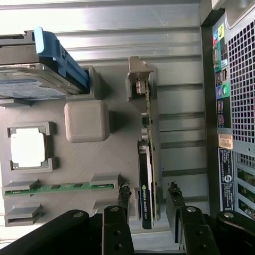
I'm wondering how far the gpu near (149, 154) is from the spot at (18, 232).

23.3 centimeters

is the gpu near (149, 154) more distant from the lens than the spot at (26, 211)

nope

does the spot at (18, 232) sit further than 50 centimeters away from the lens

nope

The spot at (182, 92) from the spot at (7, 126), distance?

23.9 centimeters

